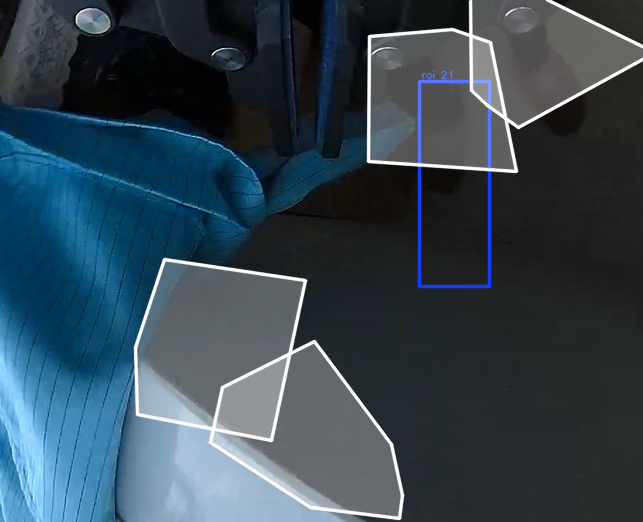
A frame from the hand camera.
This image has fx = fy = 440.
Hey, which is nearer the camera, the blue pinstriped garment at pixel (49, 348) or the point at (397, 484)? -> point at (397, 484)
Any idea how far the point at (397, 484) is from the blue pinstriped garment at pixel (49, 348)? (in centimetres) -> 10.6
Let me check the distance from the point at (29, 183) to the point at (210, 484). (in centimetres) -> 11.1
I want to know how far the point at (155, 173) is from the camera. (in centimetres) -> 11.5
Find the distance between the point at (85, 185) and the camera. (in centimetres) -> 11.6
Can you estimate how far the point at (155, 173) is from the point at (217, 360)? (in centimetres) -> 6.0
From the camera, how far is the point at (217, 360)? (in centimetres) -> 13.1
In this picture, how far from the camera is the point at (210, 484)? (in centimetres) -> 10.4
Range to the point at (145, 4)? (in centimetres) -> 6.2
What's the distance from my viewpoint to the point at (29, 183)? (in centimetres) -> 12.0
